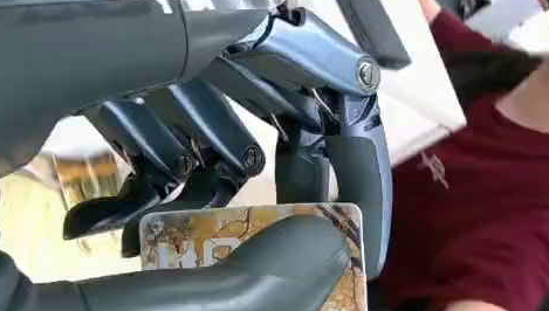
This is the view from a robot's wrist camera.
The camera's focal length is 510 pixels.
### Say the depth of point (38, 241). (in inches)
15.4 in.

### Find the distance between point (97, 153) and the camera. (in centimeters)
44.5 cm.

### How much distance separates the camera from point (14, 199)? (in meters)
0.394 m.

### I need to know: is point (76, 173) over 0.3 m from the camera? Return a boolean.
True

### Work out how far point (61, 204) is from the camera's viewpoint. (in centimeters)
41.6 cm.

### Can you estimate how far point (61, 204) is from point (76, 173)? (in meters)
0.027 m.

